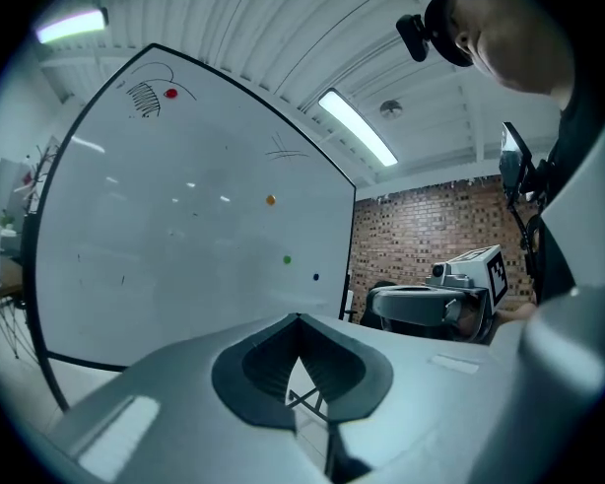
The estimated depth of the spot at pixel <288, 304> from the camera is fifty-three centimetres.
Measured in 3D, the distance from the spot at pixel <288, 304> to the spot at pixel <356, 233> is two hundred thirty-seven centimetres.
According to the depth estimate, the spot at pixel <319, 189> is sixty-five centimetres from the camera.
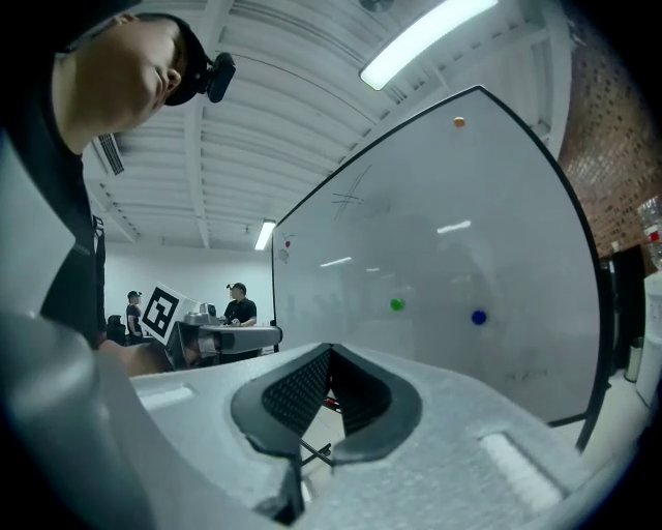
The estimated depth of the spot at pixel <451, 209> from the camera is twenty-nine centimetres.
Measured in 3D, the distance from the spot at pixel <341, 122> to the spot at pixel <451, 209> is one hundred sixty-nine centimetres.
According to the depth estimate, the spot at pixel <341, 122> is one hundred twenty-nine centimetres from the camera.
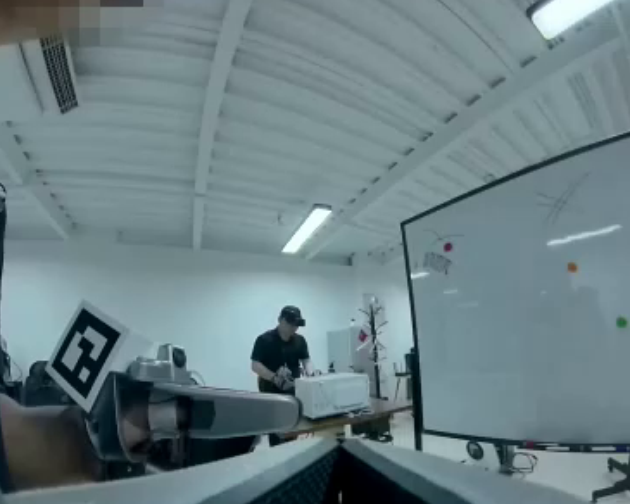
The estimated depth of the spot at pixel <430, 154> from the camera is two hundred nineteen centimetres.
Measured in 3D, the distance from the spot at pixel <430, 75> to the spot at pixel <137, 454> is two hundred twenty-four centimetres.
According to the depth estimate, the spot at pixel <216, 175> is two hundred seventy centimetres from the camera.
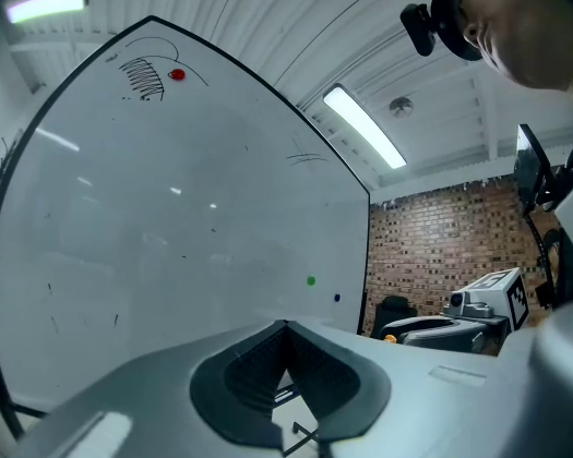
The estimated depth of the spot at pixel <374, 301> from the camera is two hundred one centimetres.
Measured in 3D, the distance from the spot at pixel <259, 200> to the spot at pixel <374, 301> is two hundred thirty-five centimetres.
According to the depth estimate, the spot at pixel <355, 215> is seventy-five centimetres from the camera.
